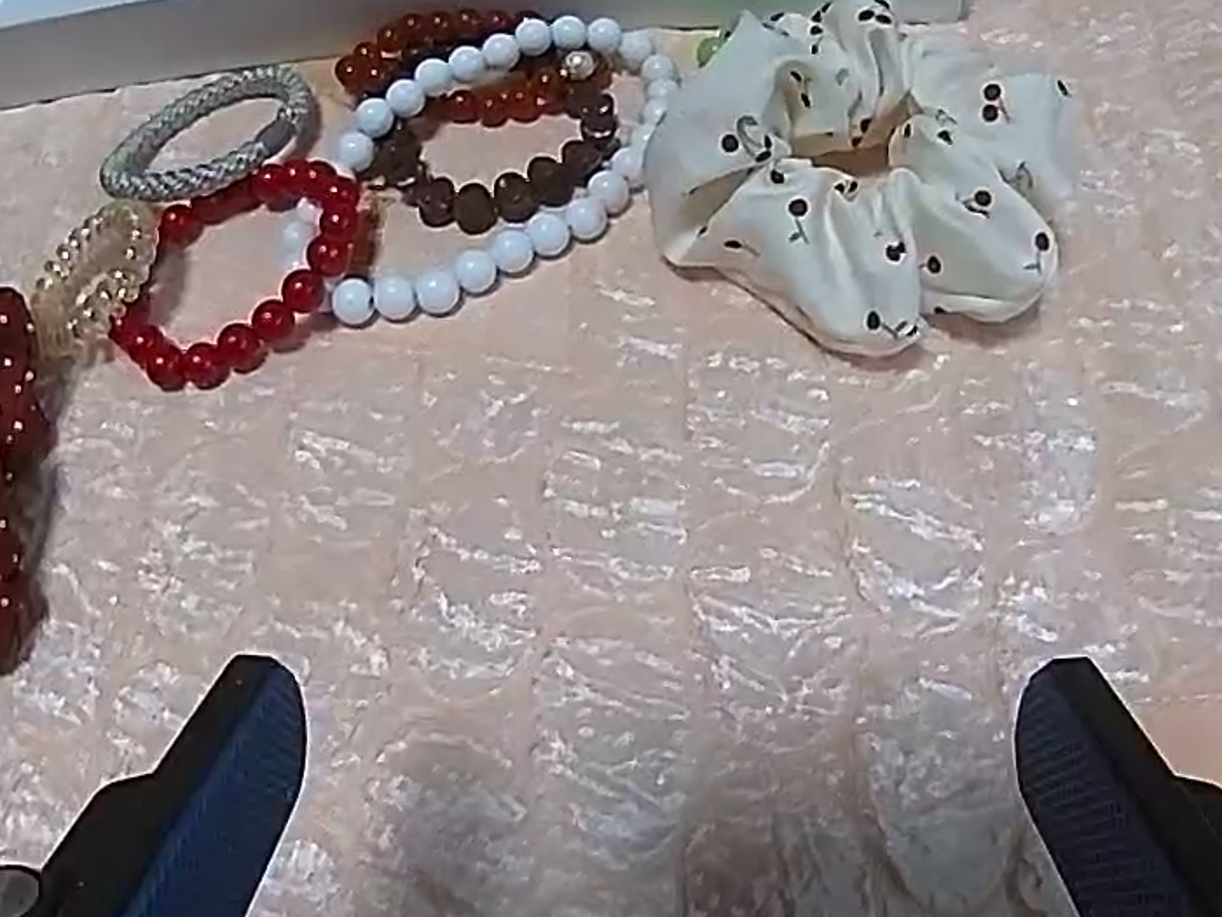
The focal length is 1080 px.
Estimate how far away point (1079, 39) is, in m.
0.275
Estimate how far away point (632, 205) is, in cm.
24.6
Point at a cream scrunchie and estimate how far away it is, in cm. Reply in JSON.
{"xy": [948, 233], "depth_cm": 20.0}
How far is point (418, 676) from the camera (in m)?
0.180
